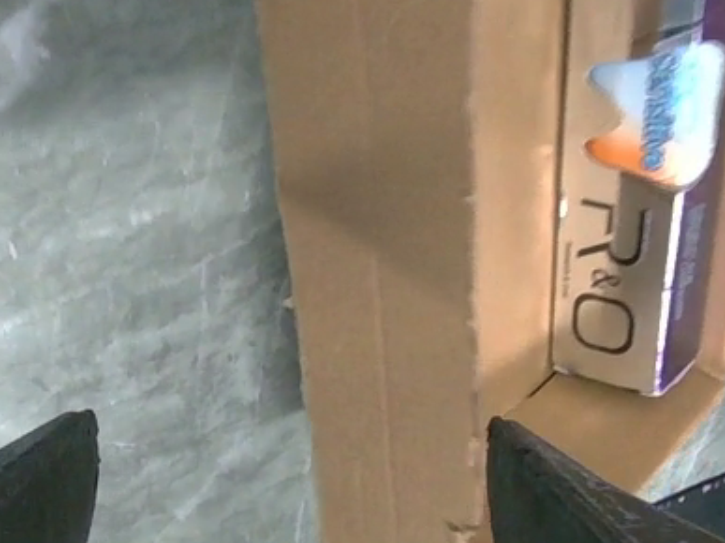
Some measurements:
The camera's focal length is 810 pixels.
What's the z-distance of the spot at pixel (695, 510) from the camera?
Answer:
46.7cm
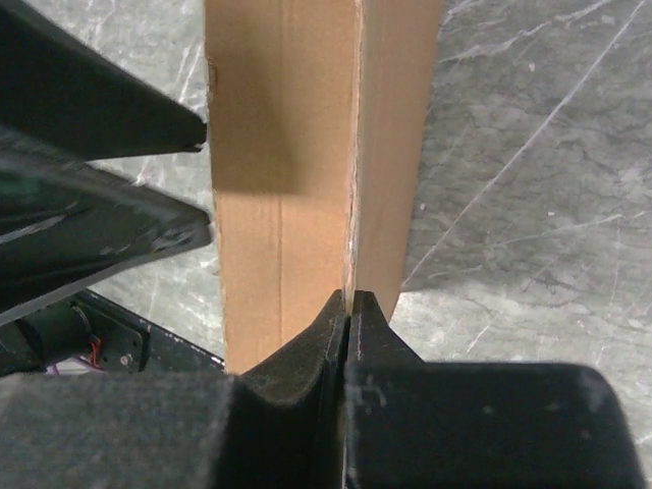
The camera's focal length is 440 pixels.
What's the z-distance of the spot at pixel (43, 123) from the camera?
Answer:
18.2cm
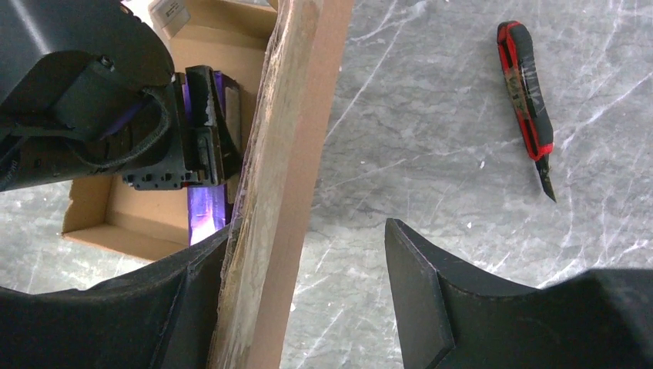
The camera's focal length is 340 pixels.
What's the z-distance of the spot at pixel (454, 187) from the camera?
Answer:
36.4cm
